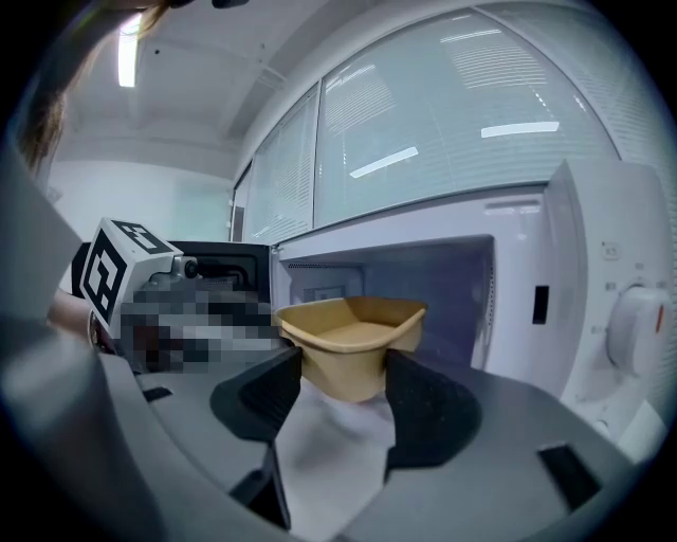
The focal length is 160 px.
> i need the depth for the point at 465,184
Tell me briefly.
31.0 cm from the camera.
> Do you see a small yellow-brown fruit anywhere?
no
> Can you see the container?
yes
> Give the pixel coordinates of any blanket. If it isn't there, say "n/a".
n/a
